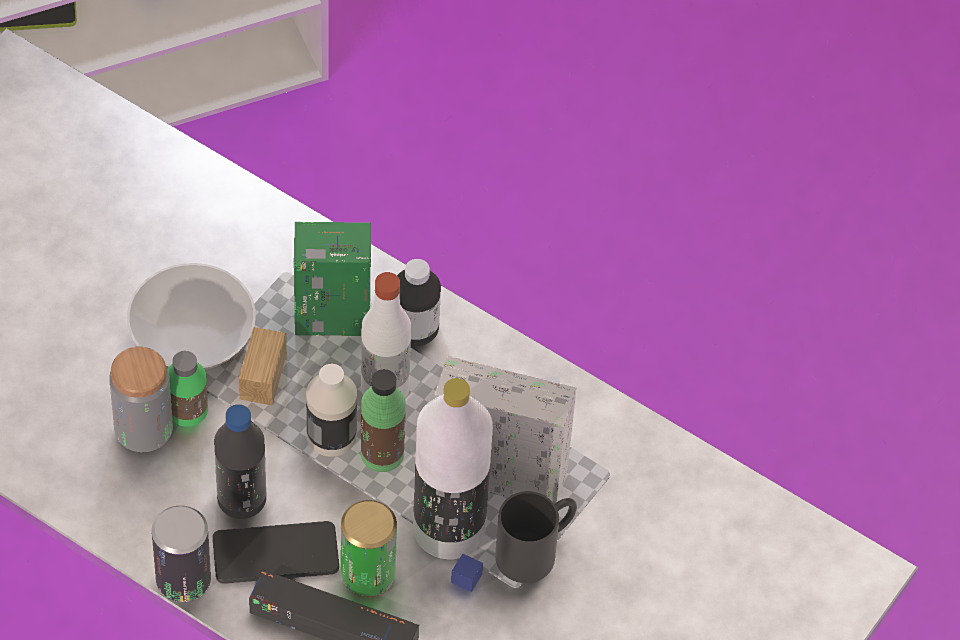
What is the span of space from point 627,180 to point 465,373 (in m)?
1.273

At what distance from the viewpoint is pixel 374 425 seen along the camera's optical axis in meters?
4.113

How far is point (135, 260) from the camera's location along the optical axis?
436.5 centimetres

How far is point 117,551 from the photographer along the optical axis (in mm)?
4126

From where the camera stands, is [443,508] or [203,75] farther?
[203,75]

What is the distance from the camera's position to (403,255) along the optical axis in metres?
5.180

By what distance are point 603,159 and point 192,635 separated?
3.393 ft

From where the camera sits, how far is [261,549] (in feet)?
13.533

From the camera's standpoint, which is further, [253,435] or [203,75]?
[203,75]

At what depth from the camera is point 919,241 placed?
5228 millimetres

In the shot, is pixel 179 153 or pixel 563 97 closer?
pixel 179 153

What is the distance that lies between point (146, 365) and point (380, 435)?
293mm

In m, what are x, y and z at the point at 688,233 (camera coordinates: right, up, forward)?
(0.318, 0.132, 5.221)

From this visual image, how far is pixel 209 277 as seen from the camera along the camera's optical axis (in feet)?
14.153

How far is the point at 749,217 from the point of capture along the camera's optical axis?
5.242 metres

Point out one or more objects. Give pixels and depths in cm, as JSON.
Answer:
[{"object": "phone", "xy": [275, 551], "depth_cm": 412.4}]

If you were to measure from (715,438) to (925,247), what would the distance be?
0.484m

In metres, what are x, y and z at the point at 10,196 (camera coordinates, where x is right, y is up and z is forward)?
(-0.605, 0.159, 4.414)
